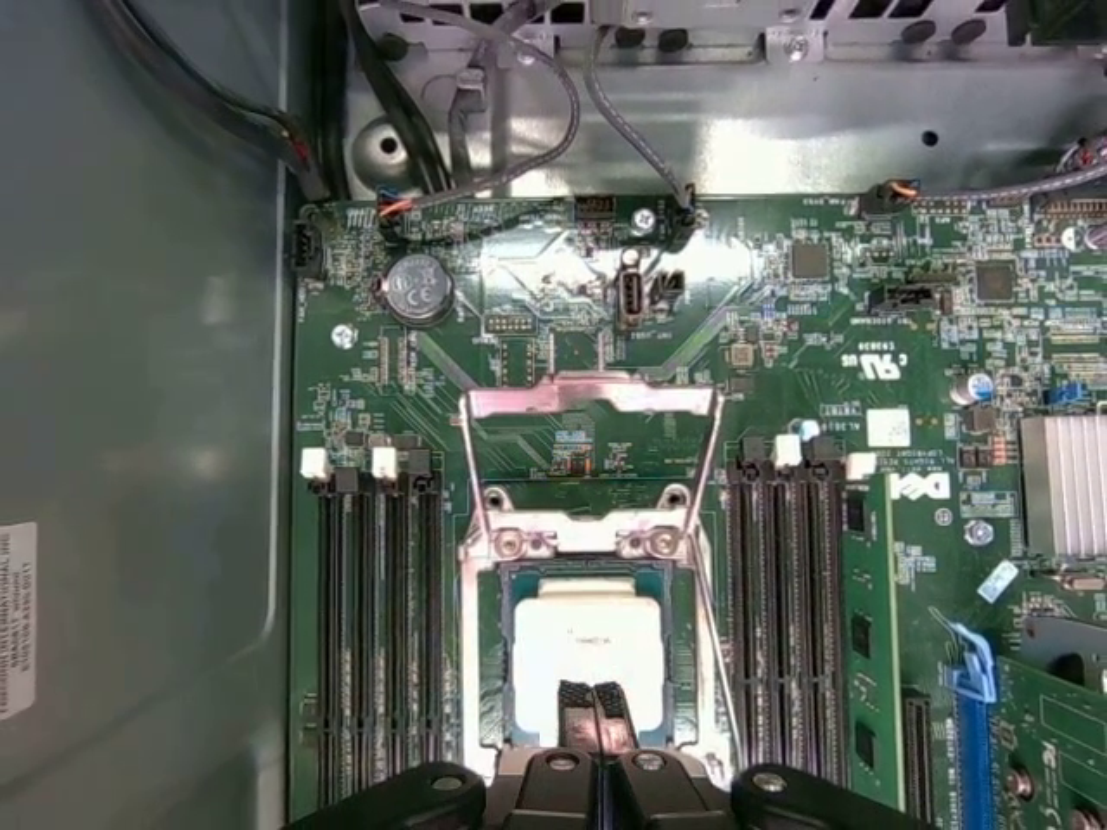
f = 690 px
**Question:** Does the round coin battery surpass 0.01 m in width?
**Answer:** yes

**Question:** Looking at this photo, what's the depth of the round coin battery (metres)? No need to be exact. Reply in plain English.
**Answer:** The camera is separated from the round coin battery by 0.21 m.

